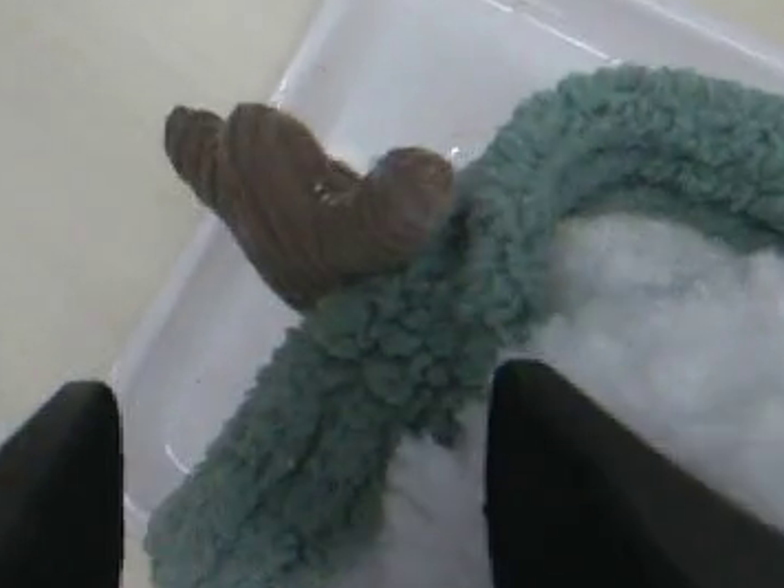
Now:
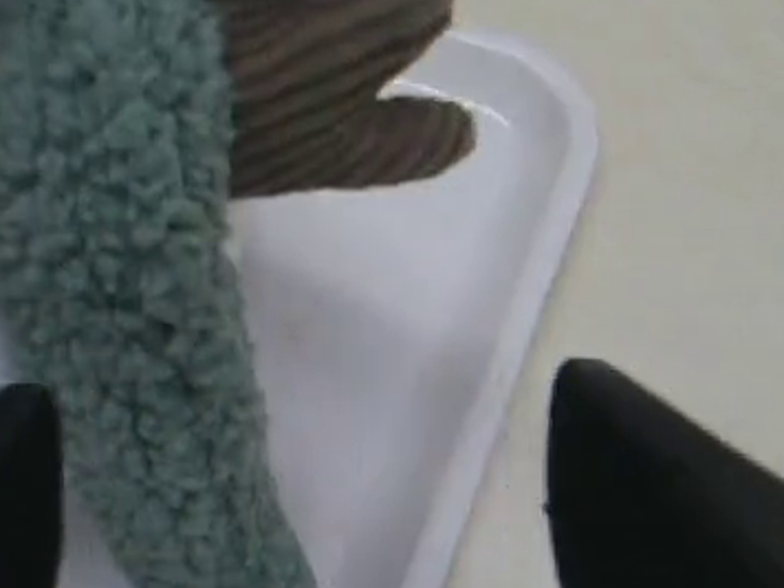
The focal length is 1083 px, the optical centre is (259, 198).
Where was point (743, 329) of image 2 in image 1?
out of view
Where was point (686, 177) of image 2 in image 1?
out of view
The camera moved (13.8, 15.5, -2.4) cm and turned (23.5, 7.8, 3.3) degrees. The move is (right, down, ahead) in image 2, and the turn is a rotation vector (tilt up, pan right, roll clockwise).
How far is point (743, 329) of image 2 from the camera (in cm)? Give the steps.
Match in image 1: out of view, so can't triangulate
Estimated depth ≈ 24.7 cm
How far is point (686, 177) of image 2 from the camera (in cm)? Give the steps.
Match in image 1: out of view, so can't triangulate
Estimated depth ≈ 26.7 cm
